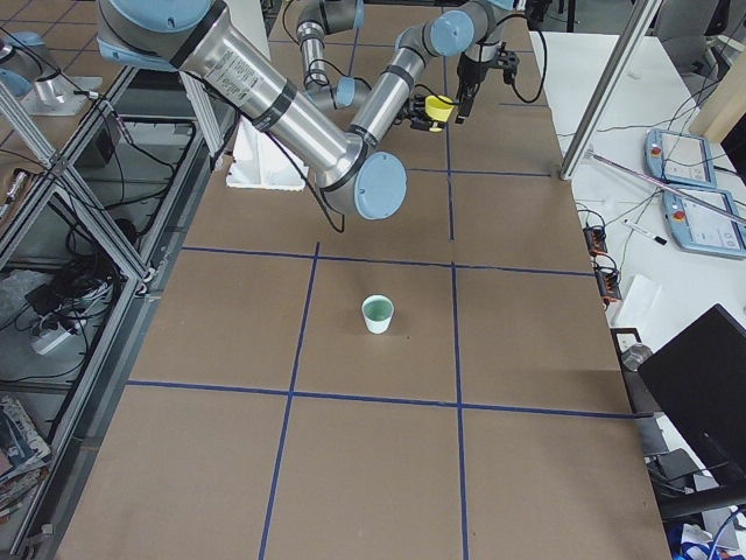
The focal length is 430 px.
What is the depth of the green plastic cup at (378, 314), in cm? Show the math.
Real size ≈ 10.2 cm
Edge pixels: (378, 294), (378, 334)
Size in pixels = 334 - 294 = 40 px
Depth = focal length × real size / size in pixels = 430 × 10.2 / 40 = 109.7 cm
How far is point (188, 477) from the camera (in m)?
0.916
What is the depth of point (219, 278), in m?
1.212
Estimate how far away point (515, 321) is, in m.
1.134
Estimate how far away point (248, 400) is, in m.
1.011
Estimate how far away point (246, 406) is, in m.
1.005
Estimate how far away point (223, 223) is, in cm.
132.6
